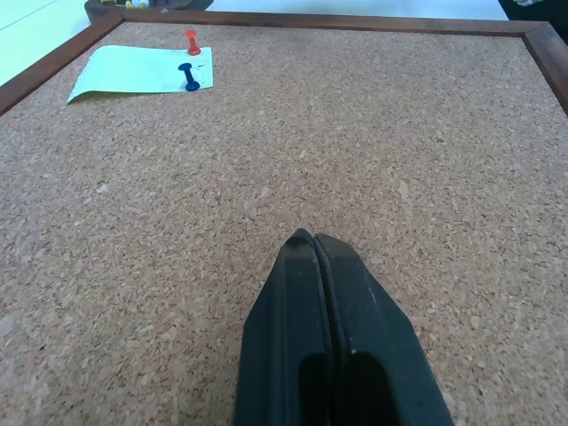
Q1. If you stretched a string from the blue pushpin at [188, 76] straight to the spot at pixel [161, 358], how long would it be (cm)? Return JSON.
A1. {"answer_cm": 14.5}

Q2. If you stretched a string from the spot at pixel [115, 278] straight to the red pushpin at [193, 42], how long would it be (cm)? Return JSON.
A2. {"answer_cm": 15.8}

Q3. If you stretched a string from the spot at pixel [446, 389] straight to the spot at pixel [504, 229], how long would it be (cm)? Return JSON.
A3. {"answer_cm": 5.7}

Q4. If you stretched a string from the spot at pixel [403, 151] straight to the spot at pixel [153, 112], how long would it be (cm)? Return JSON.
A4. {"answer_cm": 11.3}

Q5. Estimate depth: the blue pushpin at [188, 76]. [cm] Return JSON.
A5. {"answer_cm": 18.1}

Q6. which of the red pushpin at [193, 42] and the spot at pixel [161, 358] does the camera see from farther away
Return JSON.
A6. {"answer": "red pushpin at [193, 42]"}

